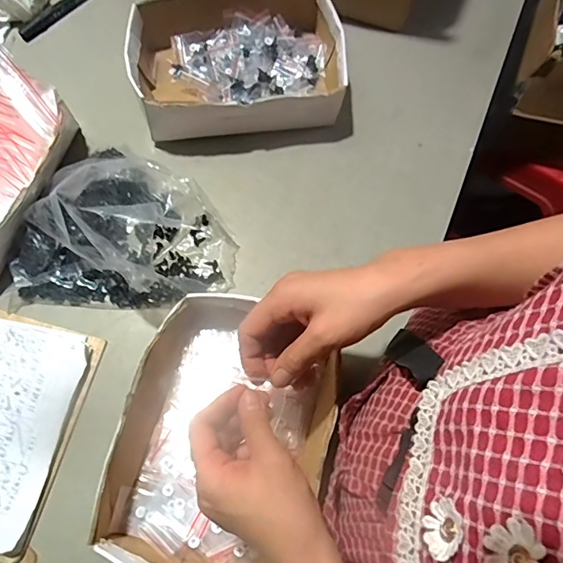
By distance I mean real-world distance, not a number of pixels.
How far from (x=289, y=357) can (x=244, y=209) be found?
250mm

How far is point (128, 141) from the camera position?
574 mm

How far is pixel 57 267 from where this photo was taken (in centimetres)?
48.2

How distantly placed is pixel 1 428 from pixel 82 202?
245 mm

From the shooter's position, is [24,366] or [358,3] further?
[358,3]

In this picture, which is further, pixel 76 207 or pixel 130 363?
pixel 130 363

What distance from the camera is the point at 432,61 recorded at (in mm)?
649

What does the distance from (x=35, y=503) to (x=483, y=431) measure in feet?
1.335

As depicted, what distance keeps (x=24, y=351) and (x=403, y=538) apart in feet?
1.345

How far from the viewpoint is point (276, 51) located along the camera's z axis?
61.1 cm

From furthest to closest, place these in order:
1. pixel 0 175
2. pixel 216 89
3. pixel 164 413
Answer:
pixel 216 89 → pixel 0 175 → pixel 164 413

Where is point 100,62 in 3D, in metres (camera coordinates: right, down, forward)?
(-0.249, -0.300, 0.623)

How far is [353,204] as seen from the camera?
22.26 inches

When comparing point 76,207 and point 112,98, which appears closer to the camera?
point 76,207

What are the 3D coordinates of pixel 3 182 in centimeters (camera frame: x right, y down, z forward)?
(-31.7, -11.3, 50.7)

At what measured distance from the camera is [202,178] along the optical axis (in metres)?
0.554

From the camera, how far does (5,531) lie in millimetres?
400

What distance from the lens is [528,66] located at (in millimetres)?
799

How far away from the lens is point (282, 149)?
581mm

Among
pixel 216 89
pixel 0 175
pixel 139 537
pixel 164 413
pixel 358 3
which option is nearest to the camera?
pixel 139 537

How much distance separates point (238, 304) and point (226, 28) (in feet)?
1.332

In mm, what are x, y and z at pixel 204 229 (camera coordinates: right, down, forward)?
(-91, -61, 537)
